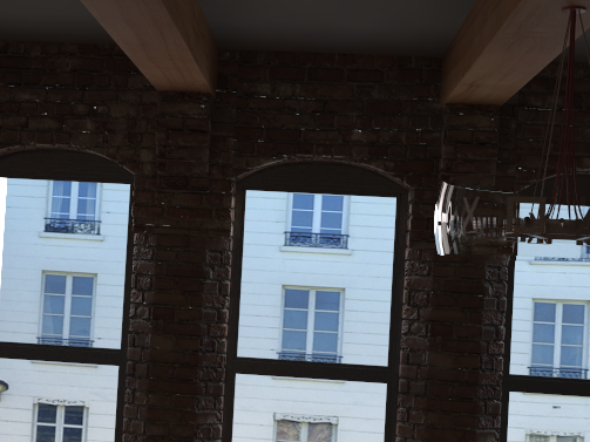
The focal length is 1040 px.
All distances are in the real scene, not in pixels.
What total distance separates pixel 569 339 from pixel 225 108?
2211 millimetres

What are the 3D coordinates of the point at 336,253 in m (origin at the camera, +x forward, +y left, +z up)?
(5.70, -0.22, -0.18)

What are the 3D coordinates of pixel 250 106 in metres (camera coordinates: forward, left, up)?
(5.51, 0.24, 0.61)

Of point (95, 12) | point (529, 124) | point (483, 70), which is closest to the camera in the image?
point (95, 12)

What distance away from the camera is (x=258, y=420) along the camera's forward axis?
564 centimetres

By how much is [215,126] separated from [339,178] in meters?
0.74

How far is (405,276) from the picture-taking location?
5.58 m

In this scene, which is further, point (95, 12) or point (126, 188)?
point (126, 188)

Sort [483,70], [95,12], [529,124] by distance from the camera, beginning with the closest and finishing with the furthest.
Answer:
[95,12] → [483,70] → [529,124]

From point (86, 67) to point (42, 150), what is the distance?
55 cm

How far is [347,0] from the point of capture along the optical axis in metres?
4.44

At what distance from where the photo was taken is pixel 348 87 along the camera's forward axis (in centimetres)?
550

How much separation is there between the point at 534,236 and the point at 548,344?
278 centimetres

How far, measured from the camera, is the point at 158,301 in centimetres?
551

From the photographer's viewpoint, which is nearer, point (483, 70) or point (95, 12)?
point (95, 12)

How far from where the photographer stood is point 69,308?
225 inches

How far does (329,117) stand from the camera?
18.0ft

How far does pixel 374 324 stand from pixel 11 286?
203cm

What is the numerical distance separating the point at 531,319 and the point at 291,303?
4.23 ft

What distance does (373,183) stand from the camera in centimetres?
568

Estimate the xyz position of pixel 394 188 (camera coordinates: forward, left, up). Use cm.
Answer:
(567, -54, 18)

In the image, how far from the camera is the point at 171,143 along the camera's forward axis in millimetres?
5338
